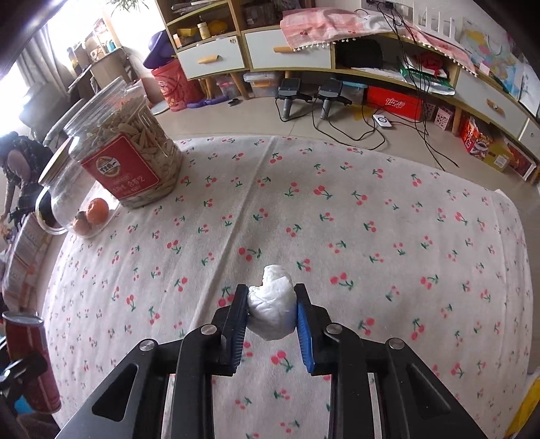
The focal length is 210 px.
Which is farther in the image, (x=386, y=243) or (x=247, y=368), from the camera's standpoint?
(x=386, y=243)

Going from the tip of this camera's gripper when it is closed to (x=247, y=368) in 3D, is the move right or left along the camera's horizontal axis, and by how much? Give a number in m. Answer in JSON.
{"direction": "left", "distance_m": 0.019}

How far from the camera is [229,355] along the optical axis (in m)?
0.066

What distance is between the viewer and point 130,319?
0.159 meters

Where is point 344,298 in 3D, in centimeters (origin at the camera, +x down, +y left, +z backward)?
(4.6, -5.5, -14.6)

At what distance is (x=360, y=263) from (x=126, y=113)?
25.3 centimetres

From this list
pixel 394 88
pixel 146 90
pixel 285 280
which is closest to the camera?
pixel 285 280

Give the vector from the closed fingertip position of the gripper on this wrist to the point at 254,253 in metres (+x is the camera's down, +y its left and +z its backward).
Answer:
(-0.023, 0.015, -0.044)

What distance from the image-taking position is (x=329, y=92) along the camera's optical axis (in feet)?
2.242

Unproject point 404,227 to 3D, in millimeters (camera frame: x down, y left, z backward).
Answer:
(-9, -120, -161)

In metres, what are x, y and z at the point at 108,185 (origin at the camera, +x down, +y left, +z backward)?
(-0.061, 0.191, -0.183)

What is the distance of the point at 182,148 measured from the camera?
25.9cm

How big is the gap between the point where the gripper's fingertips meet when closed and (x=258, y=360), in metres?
0.056

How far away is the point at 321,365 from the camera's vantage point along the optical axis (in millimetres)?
62

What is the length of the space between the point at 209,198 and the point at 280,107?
82.9 cm

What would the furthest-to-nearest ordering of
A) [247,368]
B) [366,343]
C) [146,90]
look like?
[146,90] → [247,368] → [366,343]

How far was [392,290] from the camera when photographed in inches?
5.54

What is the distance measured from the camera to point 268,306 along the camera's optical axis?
0.102 metres

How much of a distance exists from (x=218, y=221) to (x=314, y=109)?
864 mm

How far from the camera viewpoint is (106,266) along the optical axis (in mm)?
193

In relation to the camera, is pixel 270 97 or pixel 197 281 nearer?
pixel 197 281

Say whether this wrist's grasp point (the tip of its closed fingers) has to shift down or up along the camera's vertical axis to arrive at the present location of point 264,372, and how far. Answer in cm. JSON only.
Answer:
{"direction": "down", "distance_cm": 6.3}

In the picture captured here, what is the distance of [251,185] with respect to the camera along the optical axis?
20.2 centimetres

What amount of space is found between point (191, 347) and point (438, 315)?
178 millimetres

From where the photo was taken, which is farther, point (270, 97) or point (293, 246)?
point (270, 97)

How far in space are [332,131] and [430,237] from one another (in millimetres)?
702

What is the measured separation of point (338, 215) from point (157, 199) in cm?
20.3
